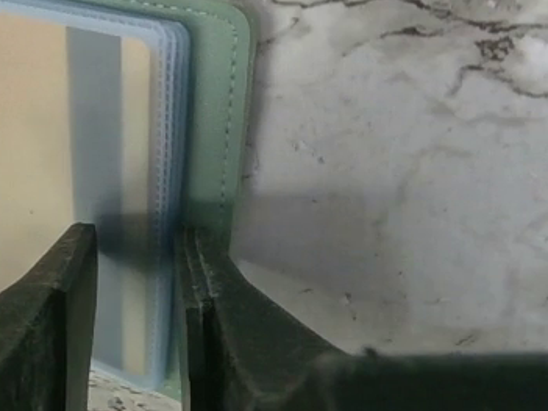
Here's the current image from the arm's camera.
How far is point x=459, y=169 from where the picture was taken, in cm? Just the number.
13.1
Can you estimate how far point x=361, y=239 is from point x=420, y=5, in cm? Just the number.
4.9
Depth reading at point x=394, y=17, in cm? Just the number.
12.2
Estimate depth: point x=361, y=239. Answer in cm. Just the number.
14.4
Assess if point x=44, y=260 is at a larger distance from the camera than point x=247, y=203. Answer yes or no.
No
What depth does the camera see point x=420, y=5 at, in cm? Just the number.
11.9
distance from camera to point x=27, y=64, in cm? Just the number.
13.8
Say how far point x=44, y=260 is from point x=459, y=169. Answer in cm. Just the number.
7.7
